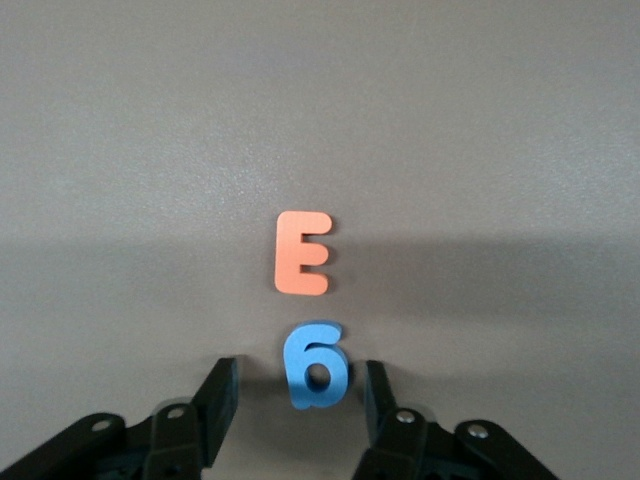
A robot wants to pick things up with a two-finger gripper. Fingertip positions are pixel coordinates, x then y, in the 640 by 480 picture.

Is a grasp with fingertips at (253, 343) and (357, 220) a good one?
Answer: No

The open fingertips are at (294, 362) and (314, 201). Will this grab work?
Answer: No

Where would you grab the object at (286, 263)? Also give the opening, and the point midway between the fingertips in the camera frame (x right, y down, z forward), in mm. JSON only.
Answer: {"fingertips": [[253, 250], [356, 253]], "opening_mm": 41, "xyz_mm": [-7, 3, 153]}

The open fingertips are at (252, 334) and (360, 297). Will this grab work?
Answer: No

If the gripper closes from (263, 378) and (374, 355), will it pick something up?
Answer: Yes

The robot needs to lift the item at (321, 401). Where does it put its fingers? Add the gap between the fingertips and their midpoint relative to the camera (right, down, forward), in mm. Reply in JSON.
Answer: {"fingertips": [[262, 363], [376, 357]], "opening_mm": 46, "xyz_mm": [-2, 46, 155]}

